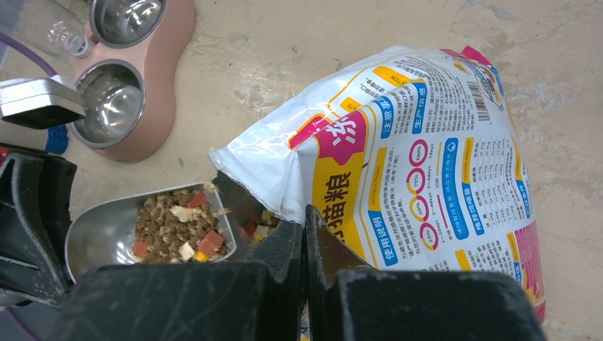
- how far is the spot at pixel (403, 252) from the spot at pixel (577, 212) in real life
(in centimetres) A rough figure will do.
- 29 cm
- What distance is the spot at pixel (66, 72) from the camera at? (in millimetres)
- 538 mm
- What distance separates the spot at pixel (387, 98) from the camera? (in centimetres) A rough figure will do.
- 19 cm
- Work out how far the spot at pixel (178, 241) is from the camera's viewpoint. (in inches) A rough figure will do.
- 9 in
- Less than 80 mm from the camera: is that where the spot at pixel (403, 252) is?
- No
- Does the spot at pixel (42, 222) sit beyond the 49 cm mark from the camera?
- No
